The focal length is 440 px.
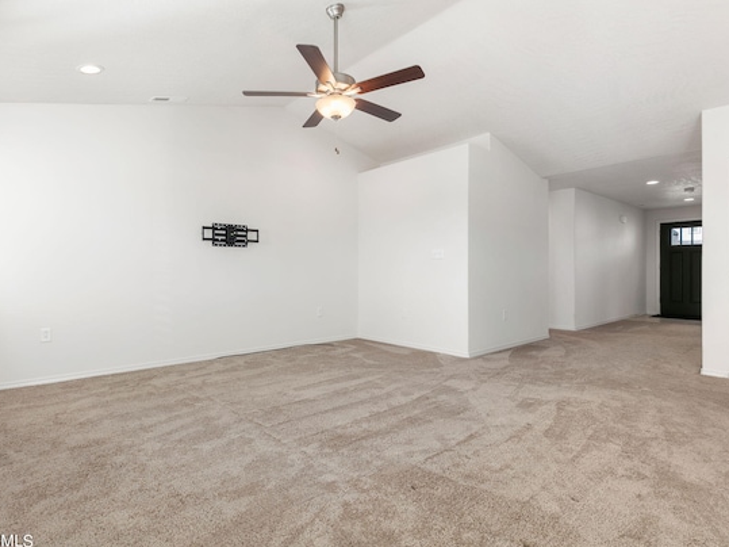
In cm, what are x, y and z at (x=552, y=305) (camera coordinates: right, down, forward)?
(339, 58, 802)

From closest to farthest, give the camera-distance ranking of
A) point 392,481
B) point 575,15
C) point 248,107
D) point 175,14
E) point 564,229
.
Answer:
point 392,481 → point 175,14 → point 575,15 → point 248,107 → point 564,229

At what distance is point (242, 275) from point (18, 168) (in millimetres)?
2447

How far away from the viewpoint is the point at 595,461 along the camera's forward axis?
2432 mm

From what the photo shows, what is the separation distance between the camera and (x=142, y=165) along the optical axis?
15.1 ft

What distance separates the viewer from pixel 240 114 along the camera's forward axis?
211 inches

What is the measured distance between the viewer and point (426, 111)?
17.1 ft

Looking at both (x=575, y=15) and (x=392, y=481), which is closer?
(x=392, y=481)

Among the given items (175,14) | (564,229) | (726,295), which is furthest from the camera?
(564,229)

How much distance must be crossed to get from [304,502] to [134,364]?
132 inches

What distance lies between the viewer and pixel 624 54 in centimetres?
379

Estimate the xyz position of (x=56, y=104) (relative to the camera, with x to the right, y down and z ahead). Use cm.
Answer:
(-297, -162, 410)

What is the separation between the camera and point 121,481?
2.15 metres

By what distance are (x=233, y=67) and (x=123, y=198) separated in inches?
71.3

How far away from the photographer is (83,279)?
13.9 feet

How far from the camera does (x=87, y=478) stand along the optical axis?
2173mm

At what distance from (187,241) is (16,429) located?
2531mm

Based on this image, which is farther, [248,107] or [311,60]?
[248,107]

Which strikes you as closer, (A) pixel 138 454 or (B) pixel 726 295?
(A) pixel 138 454

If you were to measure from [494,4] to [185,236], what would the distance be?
377 cm

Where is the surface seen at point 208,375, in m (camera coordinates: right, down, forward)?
(-1.57, 1.03, 4.30)

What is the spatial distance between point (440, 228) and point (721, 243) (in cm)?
276

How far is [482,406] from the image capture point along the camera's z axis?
3369 millimetres
